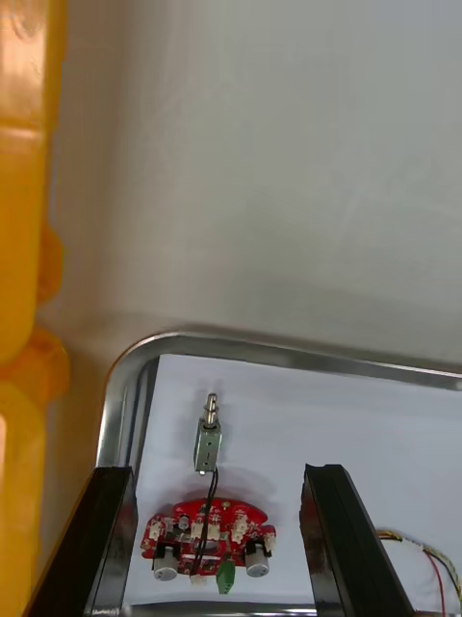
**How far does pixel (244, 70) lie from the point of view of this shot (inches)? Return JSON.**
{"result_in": 7.2}

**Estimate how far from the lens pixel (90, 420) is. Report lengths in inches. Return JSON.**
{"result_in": 9.1}

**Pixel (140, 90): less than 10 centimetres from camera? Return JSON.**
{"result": false}

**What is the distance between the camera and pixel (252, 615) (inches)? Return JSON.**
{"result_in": 11.7}

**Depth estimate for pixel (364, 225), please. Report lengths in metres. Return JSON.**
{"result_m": 0.215}

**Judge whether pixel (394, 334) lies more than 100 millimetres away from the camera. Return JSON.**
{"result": true}

